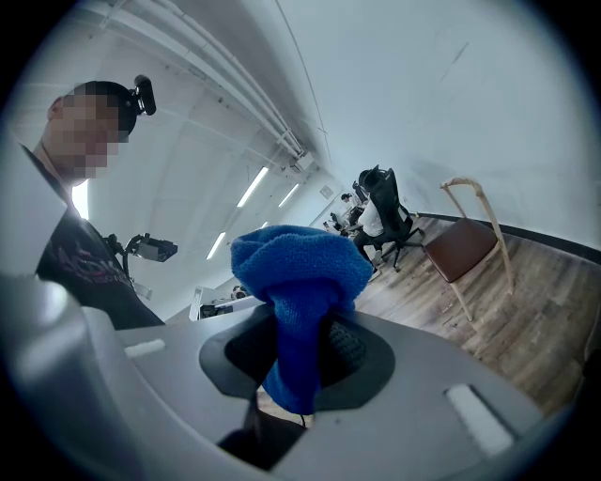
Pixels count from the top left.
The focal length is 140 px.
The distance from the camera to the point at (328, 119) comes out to 1.72 meters.
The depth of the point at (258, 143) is 3.04 meters.
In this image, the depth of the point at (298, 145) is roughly 3.19 meters.
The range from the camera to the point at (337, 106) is 1.26 meters.
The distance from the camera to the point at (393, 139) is 1.07 meters.
